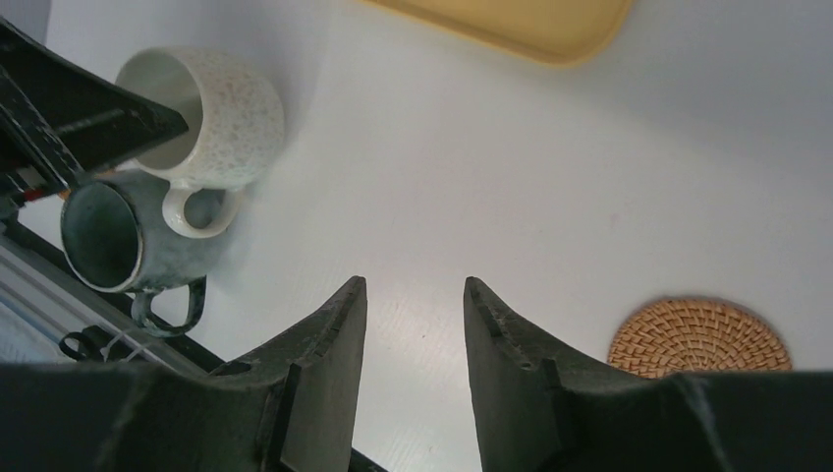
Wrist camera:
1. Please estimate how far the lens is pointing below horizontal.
About 69 deg.
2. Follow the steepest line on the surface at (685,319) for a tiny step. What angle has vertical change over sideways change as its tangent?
About 2 deg.
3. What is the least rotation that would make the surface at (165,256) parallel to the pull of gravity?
About 7 deg.
